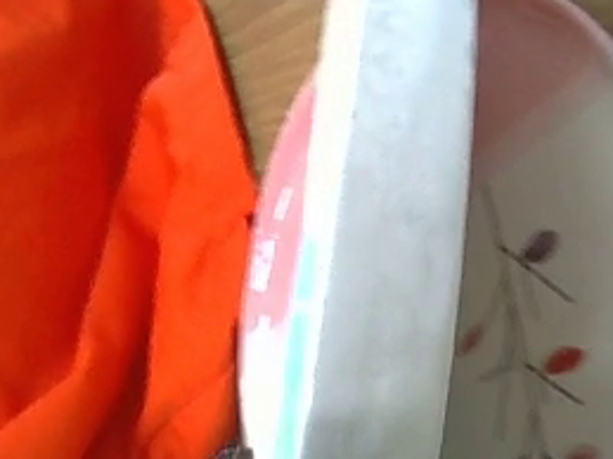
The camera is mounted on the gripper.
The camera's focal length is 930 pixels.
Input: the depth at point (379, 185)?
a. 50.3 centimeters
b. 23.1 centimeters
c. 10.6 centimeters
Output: c. 10.6 centimeters
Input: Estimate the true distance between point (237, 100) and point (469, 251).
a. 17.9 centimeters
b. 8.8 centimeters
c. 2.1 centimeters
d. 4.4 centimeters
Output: a. 17.9 centimeters
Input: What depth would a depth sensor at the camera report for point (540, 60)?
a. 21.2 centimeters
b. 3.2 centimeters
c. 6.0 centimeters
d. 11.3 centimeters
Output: a. 21.2 centimeters
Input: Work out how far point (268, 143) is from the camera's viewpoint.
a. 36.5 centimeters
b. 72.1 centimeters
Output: a. 36.5 centimeters
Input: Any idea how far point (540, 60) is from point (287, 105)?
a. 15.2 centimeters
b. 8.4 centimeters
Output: a. 15.2 centimeters
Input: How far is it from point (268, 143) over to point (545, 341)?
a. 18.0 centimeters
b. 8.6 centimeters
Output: a. 18.0 centimeters
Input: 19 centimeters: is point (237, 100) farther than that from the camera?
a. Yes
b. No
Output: a. Yes
